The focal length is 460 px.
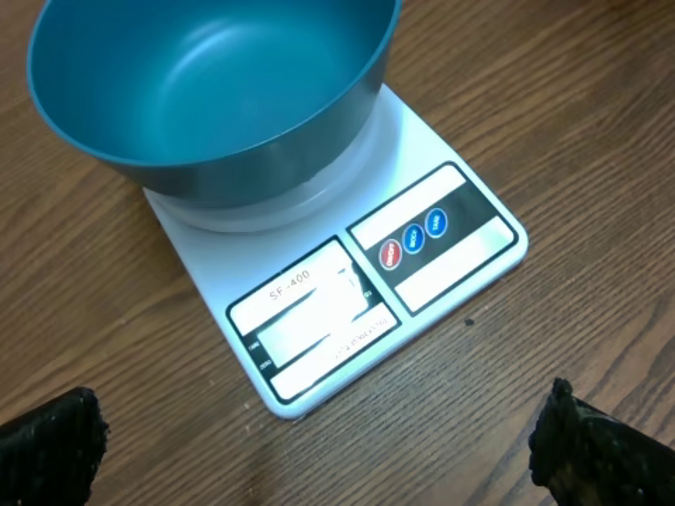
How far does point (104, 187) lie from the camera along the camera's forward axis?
295 mm

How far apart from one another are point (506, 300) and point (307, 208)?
11.1 centimetres

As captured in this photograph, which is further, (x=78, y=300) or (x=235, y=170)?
(x=78, y=300)

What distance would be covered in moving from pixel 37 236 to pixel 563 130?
329 millimetres

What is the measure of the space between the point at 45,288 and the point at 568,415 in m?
0.284

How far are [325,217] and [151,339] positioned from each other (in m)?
0.116

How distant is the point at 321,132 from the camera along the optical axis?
17.7cm

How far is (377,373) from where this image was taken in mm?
225

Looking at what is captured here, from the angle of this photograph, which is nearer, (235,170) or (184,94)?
(235,170)

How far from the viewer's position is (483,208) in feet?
0.768

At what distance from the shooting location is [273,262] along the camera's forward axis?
0.232 metres

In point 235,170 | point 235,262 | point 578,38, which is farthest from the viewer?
point 578,38

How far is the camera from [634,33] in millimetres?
292

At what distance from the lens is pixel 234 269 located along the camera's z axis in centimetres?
23.3

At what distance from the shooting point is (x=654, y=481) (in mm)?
66

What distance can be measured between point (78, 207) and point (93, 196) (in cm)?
1.2

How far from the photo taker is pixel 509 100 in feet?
0.925

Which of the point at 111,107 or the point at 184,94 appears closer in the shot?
the point at 111,107

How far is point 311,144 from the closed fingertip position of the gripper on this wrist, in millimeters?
114

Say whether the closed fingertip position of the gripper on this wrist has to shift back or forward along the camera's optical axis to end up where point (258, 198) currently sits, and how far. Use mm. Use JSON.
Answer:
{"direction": "forward", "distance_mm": 105}

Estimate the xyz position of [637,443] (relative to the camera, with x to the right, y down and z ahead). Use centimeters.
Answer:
(4.7, 3.0, 7.2)

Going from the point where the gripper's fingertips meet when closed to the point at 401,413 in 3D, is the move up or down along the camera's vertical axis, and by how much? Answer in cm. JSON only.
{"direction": "down", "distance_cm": 4.2}

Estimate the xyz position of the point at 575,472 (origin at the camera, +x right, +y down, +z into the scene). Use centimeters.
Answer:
(4.5, 4.1, 8.6)

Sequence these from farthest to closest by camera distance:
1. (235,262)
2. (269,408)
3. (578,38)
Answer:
(578,38) > (235,262) > (269,408)

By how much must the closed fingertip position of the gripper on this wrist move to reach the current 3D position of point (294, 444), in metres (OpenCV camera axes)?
(-0.017, 0.057, 0.120)

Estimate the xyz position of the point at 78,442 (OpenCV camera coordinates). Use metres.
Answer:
(-0.050, 0.036, 0.086)

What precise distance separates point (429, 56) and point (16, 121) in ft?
0.994
